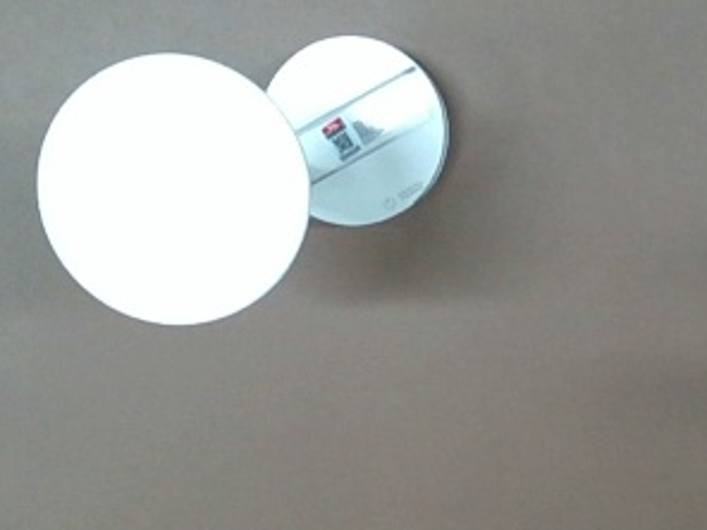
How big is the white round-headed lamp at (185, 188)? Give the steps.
Physical size ≈ 11.5 cm
Opposite edges: (39, 188), (309, 188)
Size in the image = 309 − 39 = 270 px
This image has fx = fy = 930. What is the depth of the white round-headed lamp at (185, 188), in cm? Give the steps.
Depth = focal length × physical size / size in the image = 930 × 11.5 / 270 = 39.6 cm
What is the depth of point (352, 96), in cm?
58.1
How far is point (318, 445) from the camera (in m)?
0.654
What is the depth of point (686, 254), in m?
0.617
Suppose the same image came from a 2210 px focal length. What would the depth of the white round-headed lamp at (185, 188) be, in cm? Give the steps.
Depth = focal length × physical size / size in the image = 2210 × 11.5 / 270 = 94.1 cm
